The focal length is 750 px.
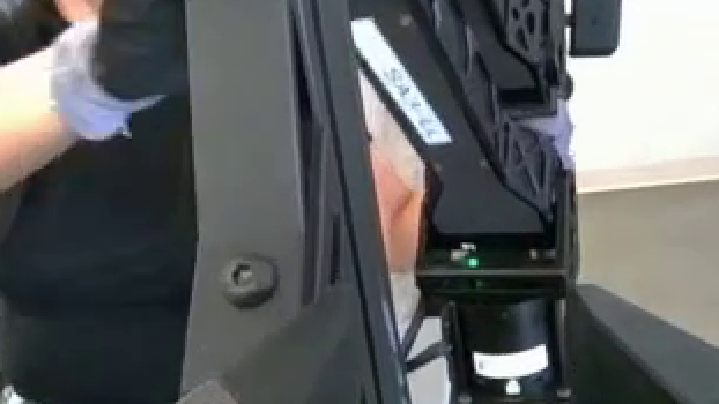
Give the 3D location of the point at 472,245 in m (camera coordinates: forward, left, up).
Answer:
(0.413, -0.063, -0.024)

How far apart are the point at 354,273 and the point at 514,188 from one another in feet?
0.84

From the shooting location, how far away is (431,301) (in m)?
0.41

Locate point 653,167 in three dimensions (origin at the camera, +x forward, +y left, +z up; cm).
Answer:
(354.6, -142.3, 16.8)

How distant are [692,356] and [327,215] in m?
0.07

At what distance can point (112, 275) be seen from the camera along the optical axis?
75.0 centimetres

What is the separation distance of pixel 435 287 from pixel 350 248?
0.891 feet

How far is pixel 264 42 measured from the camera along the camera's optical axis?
0.13 m

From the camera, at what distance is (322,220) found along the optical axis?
13.5 cm

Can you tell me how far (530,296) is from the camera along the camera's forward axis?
1.351 feet

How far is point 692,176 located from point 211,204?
378.0 cm

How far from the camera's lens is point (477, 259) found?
1.346 feet

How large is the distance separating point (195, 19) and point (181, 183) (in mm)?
644

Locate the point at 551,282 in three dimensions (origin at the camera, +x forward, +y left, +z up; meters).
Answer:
(0.410, -0.106, -0.045)

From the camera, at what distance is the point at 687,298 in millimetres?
2329

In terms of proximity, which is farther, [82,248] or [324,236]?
[82,248]

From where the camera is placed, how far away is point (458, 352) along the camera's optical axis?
42.4 cm

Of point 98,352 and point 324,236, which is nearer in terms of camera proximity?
point 324,236

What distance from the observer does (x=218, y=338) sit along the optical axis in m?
0.13

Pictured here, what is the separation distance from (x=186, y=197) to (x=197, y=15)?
643mm
